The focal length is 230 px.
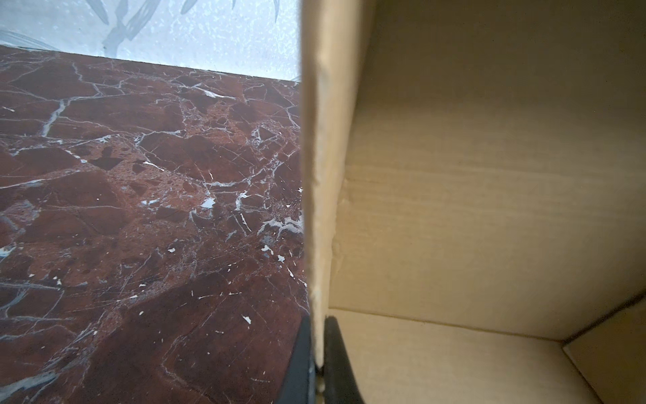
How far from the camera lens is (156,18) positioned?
0.465 m

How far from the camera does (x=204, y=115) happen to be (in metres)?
0.440

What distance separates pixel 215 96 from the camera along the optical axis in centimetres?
49.6

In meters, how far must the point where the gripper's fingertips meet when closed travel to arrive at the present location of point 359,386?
0.049

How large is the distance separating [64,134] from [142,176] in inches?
4.20

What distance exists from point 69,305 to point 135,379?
85mm

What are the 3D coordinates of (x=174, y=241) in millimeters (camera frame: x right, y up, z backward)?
(-173, -45, -266)

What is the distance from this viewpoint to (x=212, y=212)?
31.1 centimetres

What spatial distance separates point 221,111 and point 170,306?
37.2cm

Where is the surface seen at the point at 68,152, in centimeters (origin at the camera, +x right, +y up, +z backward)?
(-31.4, 5.6, -28.0)

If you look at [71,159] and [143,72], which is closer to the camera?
[71,159]

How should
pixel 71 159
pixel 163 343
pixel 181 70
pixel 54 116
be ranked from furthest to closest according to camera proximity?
pixel 181 70 → pixel 54 116 → pixel 71 159 → pixel 163 343

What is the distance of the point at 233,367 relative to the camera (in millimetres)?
215

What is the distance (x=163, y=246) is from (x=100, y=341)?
91mm

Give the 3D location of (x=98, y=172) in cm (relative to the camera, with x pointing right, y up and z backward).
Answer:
(-27.6, 3.2, -28.0)

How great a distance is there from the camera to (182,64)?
544mm

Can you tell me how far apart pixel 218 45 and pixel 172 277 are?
0.558 metres

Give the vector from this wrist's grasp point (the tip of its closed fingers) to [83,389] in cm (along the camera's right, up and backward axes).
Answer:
(-17.8, -8.1, -7.6)

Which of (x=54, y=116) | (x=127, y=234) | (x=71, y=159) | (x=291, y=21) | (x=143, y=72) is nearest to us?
(x=127, y=234)

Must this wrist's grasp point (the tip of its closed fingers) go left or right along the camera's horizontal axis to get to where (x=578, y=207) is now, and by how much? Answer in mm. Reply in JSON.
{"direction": "right", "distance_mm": 118}

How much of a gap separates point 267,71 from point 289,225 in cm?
55.1

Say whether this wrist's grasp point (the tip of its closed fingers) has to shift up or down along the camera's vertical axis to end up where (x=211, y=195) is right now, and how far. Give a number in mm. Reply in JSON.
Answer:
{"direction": "up", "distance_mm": 59}

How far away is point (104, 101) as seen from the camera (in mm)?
356

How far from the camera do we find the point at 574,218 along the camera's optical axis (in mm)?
106

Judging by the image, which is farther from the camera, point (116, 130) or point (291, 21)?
point (291, 21)

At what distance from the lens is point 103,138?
12.34 inches

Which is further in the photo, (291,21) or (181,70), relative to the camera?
(291,21)
